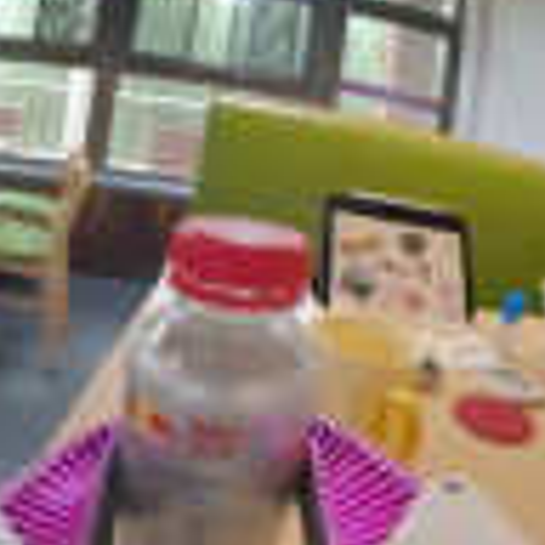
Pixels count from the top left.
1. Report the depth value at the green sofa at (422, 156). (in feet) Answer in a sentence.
The camera is separated from the green sofa at (422, 156) by 4.3 ft.
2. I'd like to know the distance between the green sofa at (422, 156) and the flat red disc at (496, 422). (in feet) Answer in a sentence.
From the green sofa at (422, 156) to the flat red disc at (496, 422) it is 3.3 ft.
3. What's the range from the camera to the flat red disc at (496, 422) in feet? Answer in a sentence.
The camera is separated from the flat red disc at (496, 422) by 1.4 ft.
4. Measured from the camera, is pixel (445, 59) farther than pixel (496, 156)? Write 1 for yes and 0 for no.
1
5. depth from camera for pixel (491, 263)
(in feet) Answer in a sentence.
From the viewpoint of this photo, pixel (491, 263) is 4.6 ft away.
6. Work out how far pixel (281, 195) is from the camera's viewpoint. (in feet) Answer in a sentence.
Measured from the camera, pixel (281, 195) is 4.4 ft away.
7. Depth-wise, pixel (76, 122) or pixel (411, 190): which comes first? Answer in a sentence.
Pixel (76, 122) and pixel (411, 190) differ in depth, and the closer of them is pixel (411, 190).
